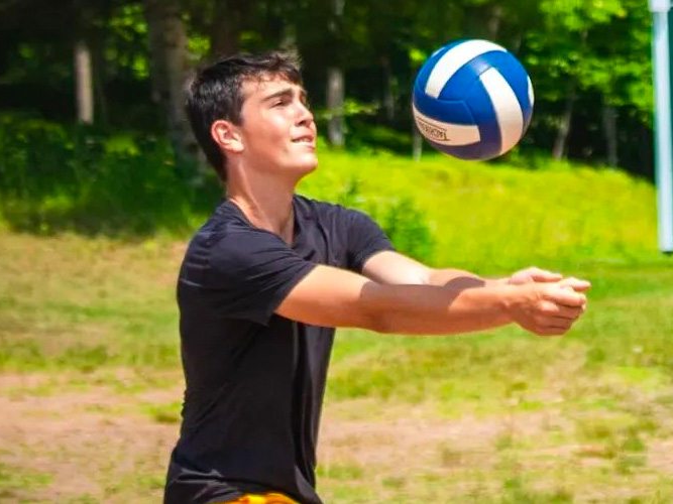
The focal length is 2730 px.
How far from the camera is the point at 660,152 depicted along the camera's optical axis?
3005 cm

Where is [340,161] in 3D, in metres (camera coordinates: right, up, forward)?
(0.08, 1.83, 55.22)

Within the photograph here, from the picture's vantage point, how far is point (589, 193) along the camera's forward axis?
207 ft

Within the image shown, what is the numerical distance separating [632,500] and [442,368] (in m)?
6.84

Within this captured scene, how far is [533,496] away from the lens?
13.3 meters

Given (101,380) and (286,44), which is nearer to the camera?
(101,380)

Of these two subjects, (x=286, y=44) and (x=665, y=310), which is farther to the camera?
(x=286, y=44)

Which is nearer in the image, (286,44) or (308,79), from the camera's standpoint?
(286,44)

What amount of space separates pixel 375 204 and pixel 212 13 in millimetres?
3558

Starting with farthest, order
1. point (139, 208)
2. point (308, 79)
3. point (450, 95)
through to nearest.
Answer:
1. point (308, 79)
2. point (139, 208)
3. point (450, 95)

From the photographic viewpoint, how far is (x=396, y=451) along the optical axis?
622 inches

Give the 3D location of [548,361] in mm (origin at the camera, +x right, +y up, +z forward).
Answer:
(1541, -796, 19836)

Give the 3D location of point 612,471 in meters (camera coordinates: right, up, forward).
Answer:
(1.46, -1.16, 14.36)

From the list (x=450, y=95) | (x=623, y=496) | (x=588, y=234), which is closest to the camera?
(x=450, y=95)

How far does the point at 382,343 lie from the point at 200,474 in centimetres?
1547

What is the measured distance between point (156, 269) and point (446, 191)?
23.9 meters

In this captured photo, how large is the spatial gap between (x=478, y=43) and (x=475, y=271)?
24.4 m

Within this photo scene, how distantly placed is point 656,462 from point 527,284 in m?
8.52

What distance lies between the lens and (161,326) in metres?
24.8

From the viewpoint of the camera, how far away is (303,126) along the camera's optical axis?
7195 mm

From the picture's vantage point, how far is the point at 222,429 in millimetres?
7075

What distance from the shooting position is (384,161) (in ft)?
194

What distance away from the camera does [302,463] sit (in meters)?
7.21
